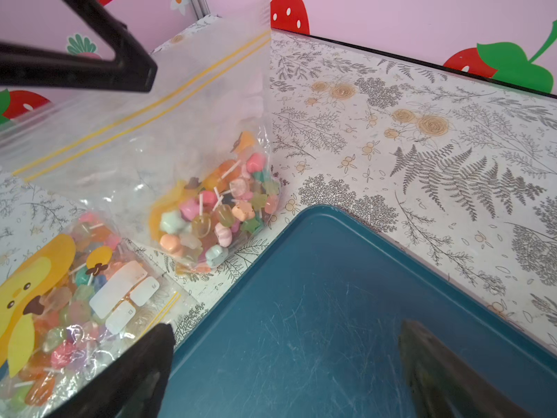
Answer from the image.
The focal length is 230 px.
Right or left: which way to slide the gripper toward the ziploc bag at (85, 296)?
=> left
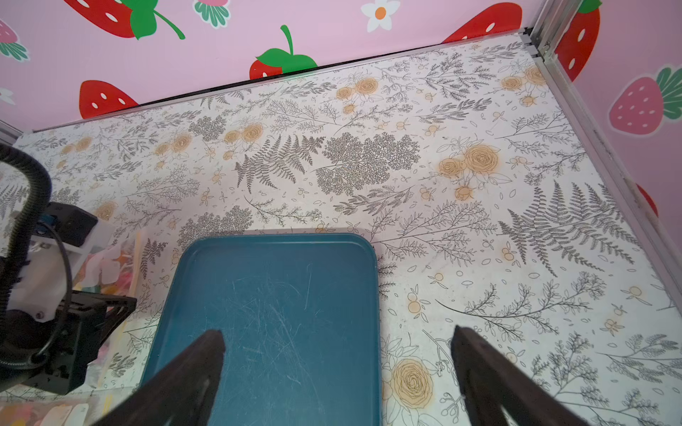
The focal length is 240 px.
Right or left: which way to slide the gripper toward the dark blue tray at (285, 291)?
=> left
